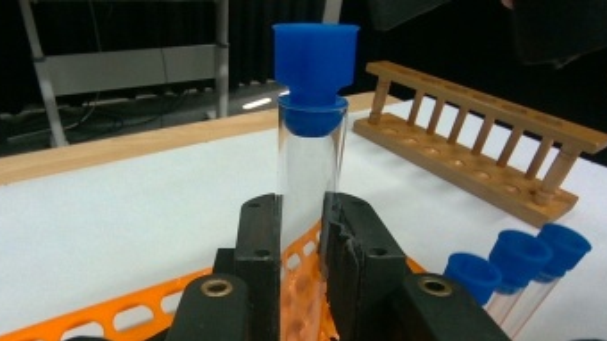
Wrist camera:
(1) Is there more horizontal room between the wooden rack near (527, 195) and the left edge of the photo than between it and the right edge?
Solution: yes
(2) To lose sight of the blue-capped test tube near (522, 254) as quickly as possible by panning, which way should the camera go, left or right?
Solution: left
